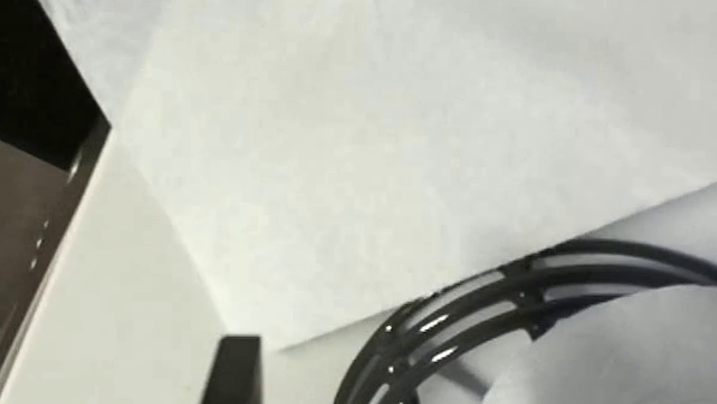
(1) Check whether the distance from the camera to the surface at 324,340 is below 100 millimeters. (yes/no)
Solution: No.
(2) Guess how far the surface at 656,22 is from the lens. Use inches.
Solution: 9.8
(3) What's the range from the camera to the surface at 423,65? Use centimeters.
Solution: 25.3
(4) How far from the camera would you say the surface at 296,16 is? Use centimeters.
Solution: 24.8
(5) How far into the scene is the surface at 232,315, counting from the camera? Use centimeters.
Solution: 28.7
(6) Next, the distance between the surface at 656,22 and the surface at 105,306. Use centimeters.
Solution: 18.8
